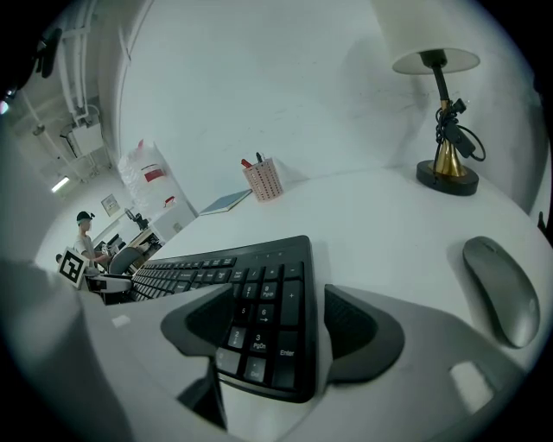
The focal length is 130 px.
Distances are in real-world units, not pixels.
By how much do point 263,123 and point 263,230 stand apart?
32.0cm

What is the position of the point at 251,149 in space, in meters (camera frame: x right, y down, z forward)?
(-0.082, -0.234, 0.411)

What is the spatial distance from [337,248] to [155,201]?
3.600ft

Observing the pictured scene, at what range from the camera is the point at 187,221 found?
2.815 ft

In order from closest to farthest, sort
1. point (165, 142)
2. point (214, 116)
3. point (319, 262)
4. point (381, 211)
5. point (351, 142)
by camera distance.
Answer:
point (319, 262) < point (381, 211) < point (351, 142) < point (214, 116) < point (165, 142)

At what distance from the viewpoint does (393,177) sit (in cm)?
21.6

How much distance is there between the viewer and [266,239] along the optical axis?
0.21 meters

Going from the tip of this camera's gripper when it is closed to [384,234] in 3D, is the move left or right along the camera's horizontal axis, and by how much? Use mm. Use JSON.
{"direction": "right", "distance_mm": 137}

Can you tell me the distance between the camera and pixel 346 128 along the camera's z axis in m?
0.26

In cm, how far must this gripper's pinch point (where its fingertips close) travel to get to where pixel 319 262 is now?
6.4

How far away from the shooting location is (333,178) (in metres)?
0.32

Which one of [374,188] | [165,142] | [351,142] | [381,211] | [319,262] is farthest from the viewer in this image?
[165,142]

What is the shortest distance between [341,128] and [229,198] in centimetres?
47.0

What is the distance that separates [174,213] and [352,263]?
1023 mm

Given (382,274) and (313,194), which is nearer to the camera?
(382,274)

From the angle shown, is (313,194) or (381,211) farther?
(313,194)

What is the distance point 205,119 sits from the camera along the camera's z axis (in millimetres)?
404

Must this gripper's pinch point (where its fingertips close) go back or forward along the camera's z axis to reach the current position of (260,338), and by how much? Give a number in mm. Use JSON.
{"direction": "back", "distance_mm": 26}

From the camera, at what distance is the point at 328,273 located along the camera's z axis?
0.395 ft

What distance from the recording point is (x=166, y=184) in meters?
0.77

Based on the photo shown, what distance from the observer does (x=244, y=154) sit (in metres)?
0.43

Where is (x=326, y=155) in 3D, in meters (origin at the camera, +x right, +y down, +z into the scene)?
(0.139, -0.171, 0.323)

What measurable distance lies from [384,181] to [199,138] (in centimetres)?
67.2

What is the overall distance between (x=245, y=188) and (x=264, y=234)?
35.3 centimetres

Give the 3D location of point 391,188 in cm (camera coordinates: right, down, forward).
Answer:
(21.4, -5.5, 18.9)

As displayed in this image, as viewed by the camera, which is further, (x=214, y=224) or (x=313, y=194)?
(x=214, y=224)

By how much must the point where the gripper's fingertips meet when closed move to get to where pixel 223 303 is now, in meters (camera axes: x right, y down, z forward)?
(-0.032, 0.011, -0.023)
